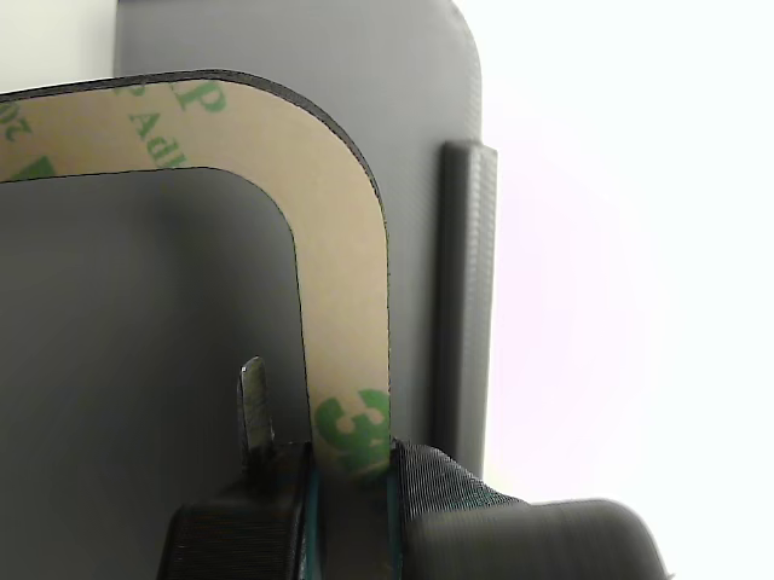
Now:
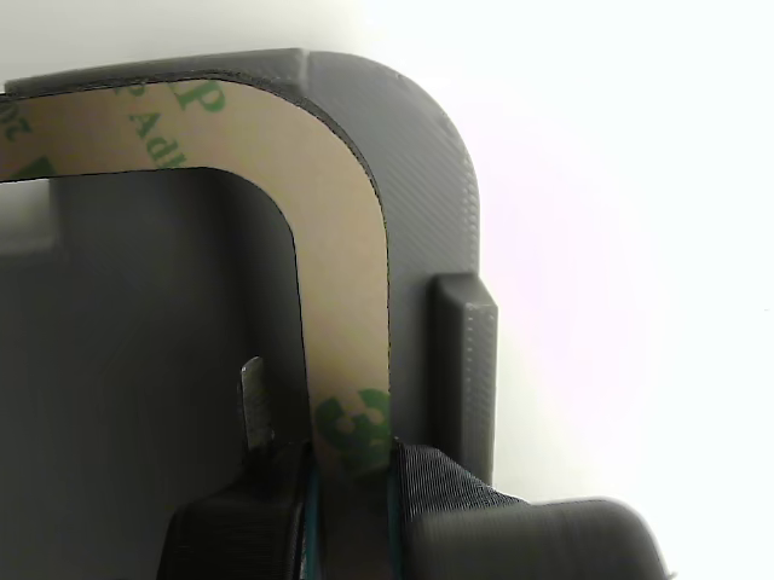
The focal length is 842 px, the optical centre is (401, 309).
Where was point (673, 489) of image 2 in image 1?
[658, 395]
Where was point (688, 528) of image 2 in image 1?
[674, 437]
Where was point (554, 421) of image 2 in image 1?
[546, 316]
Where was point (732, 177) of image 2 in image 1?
[706, 101]
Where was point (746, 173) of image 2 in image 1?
[720, 99]
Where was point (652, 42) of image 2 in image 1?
out of view
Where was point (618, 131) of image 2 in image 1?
[604, 54]
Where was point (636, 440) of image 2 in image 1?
[622, 341]
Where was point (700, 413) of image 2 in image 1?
[682, 320]
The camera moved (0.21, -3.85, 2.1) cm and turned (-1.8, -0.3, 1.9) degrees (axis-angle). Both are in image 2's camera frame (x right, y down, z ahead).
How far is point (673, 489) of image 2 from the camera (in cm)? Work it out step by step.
In image 1: (658, 395)
Lens distortion: too large to triangulate
Estimated depth ~ 23.8 cm
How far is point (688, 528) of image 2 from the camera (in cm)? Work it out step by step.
In image 1: (674, 437)
Lens distortion: too large to triangulate
Estimated depth ~ 24.3 cm
